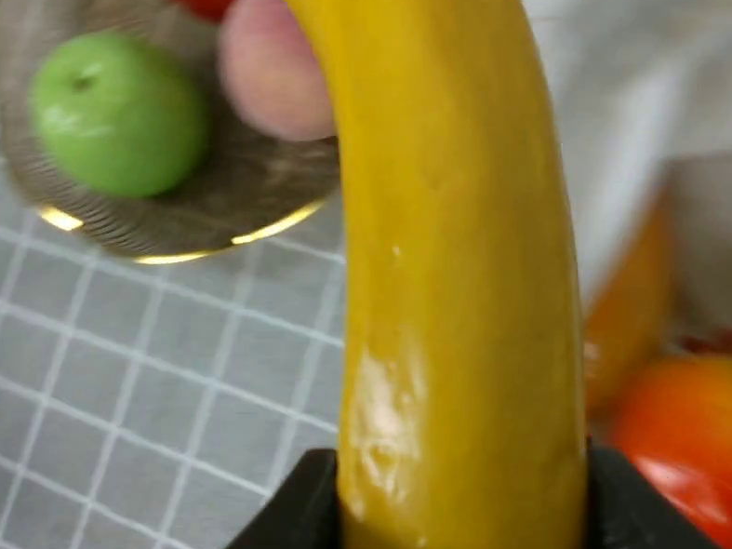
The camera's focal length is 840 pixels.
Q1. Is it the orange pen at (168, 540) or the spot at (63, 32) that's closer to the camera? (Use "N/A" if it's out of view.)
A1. N/A

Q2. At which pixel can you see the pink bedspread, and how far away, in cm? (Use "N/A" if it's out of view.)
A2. N/A

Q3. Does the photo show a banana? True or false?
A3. true

